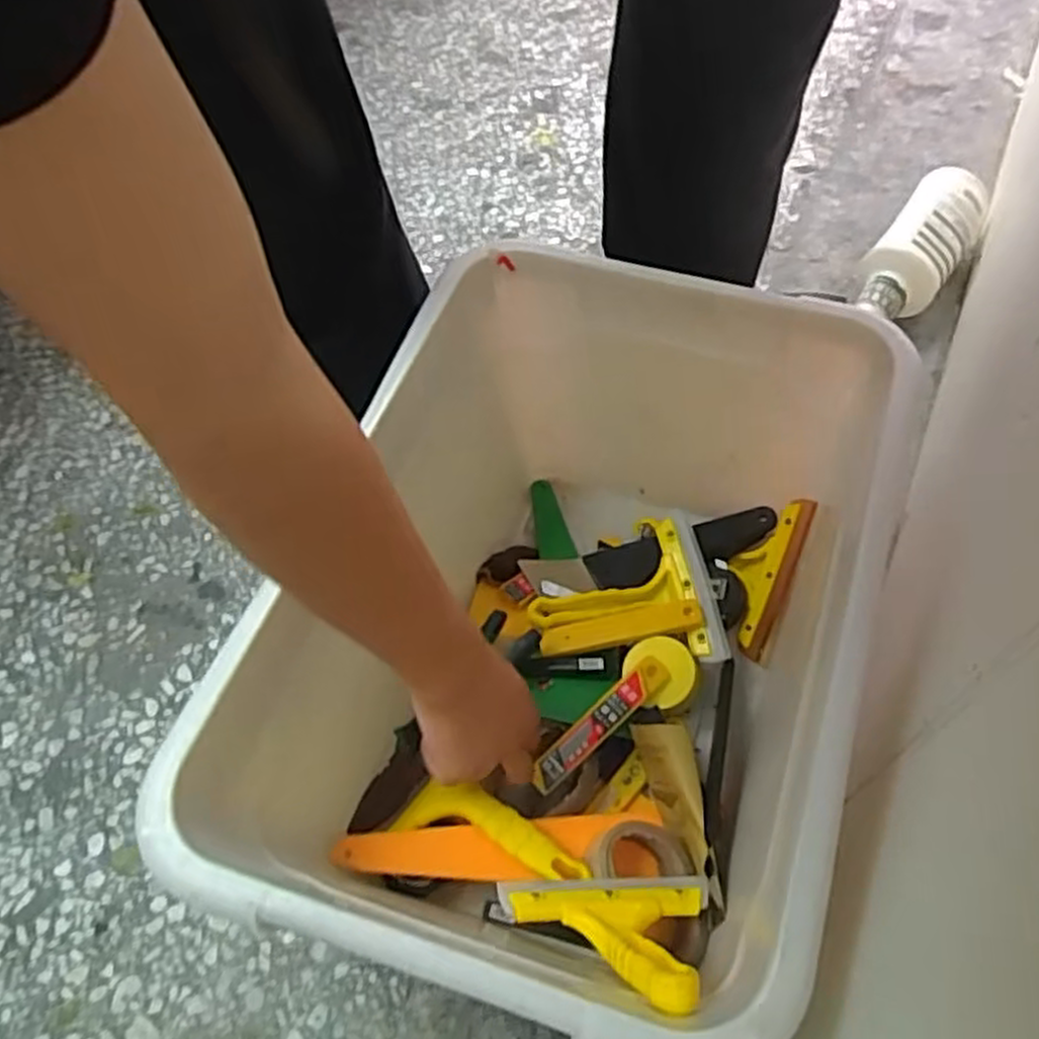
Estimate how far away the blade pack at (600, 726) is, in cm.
62.2
